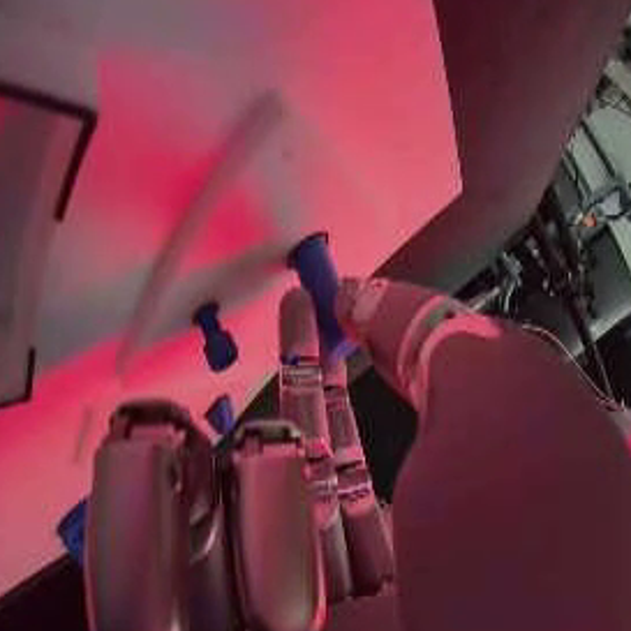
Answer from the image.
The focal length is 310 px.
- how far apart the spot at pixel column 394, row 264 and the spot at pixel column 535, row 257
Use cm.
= 46.1
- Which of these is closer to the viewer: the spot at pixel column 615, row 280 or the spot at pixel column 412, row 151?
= spot at pixel column 412, row 151
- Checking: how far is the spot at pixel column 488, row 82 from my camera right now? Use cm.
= 12.3
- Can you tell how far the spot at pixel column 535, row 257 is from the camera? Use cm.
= 52.5
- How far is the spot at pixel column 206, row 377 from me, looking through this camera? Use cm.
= 18.4
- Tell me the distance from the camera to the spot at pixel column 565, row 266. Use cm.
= 44.6
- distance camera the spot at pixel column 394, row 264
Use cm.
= 25.6
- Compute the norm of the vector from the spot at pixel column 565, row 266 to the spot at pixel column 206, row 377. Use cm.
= 58.3
